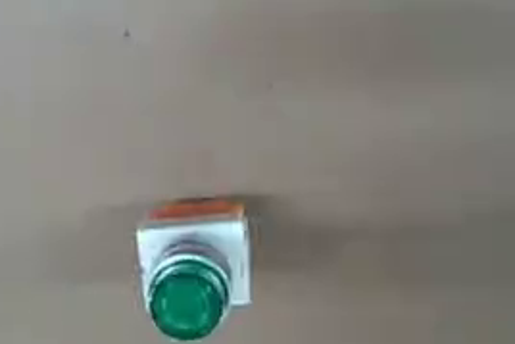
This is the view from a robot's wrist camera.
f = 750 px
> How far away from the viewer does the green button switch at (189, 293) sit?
22.0 cm
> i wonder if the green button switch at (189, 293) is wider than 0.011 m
Yes
